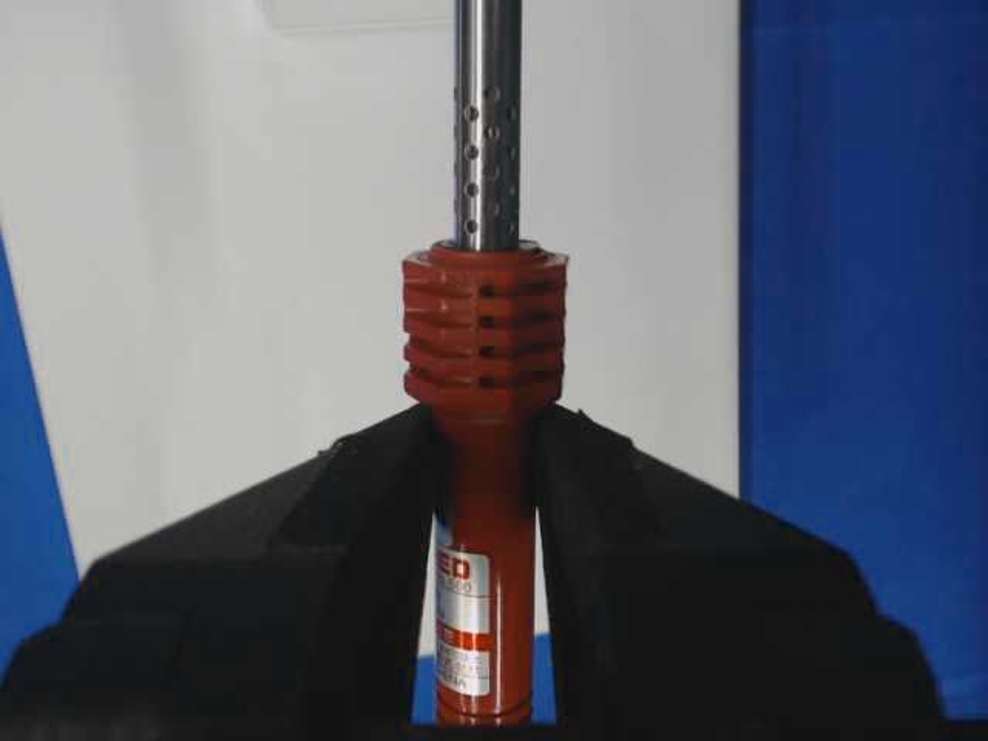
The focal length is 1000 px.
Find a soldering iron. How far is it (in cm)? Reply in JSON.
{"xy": [482, 511], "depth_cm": 15.1}
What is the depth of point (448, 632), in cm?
15.7
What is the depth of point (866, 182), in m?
0.336
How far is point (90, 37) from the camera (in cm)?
27.7
